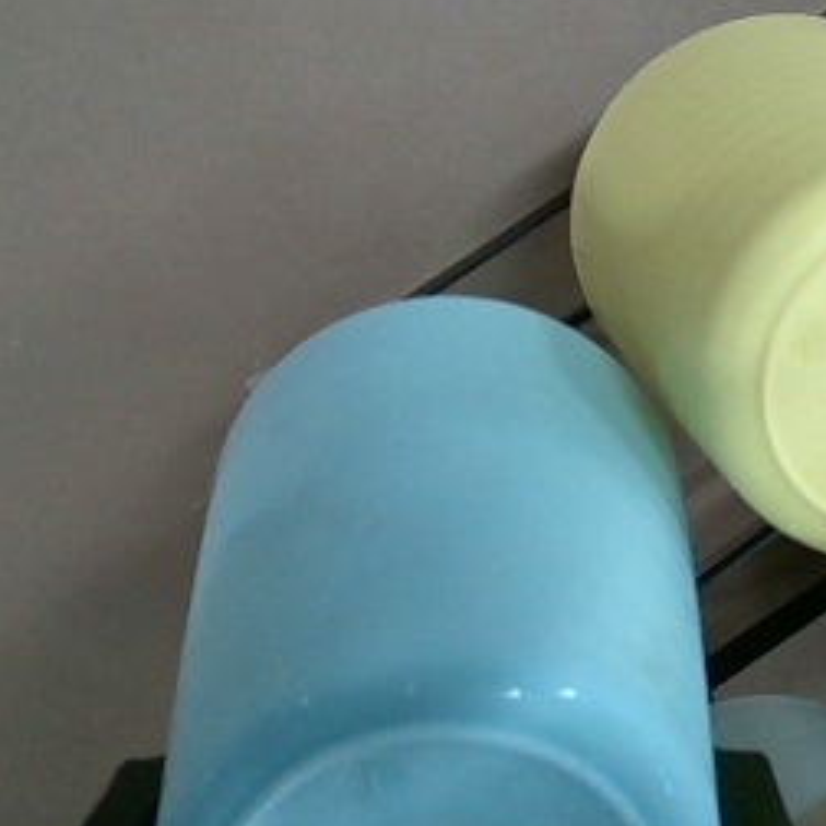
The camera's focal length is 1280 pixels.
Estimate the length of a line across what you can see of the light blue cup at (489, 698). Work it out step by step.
True span ≈ 5.6 cm
Edges: (178, 698), (703, 698)
Span in pixels = 703 - 178 = 525 px
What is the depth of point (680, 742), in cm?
12.9
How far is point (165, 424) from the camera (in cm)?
31.5
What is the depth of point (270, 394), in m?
0.19
